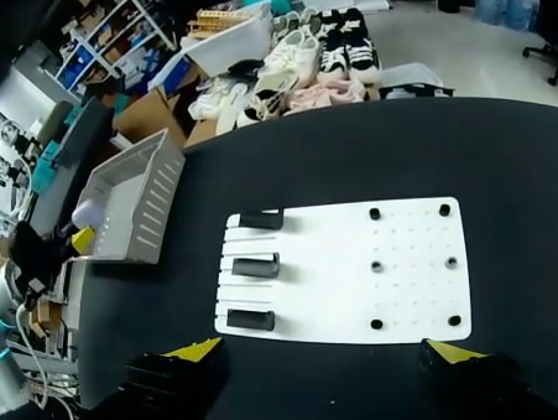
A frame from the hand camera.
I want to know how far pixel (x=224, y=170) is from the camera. 43.3 cm
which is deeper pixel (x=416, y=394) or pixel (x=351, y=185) pixel (x=351, y=185)
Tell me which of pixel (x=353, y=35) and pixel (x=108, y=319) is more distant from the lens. pixel (x=353, y=35)
